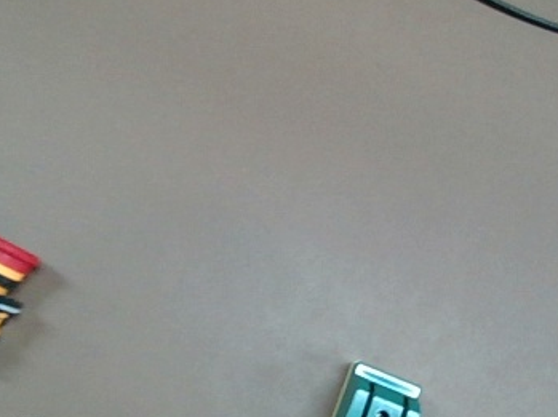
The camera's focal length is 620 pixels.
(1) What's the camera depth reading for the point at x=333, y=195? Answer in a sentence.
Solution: In camera coordinates, the point at x=333, y=195 has a depth of 44.0 centimeters.
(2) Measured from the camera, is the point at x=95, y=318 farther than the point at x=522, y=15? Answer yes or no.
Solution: No
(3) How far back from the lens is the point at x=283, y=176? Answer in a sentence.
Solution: Relative to the camera, the point at x=283, y=176 sits at a depth of 44.2 centimeters.
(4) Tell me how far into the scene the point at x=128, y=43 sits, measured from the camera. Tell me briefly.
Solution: The depth of the point at x=128, y=43 is 46.7 centimeters.
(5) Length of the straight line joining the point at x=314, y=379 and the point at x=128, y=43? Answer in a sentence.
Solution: The segment joining the point at x=314, y=379 and the point at x=128, y=43 has a length of 27.9 centimeters.
